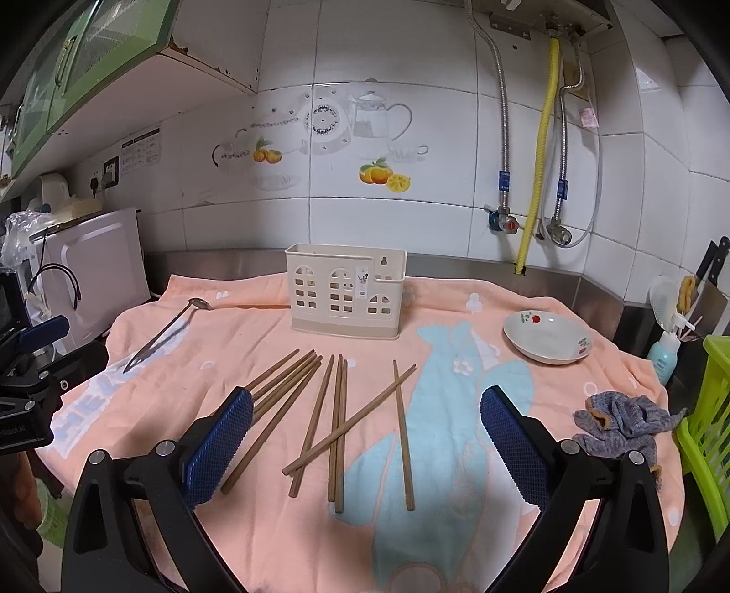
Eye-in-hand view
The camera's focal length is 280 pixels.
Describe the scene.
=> A kitchen counter is covered with a peach-pink cloth, with loose chopsticks spread across the middle and a cream holder behind them. A ladle, a white dish and a crumpled grey cloth lie around them. The wall behind is tiled in white, with pipes on the right and a green cabinet at the upper left.
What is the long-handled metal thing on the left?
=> A ladle
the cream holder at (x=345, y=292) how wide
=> 18.9 centimeters
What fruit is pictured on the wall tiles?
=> Orange citrus fruit
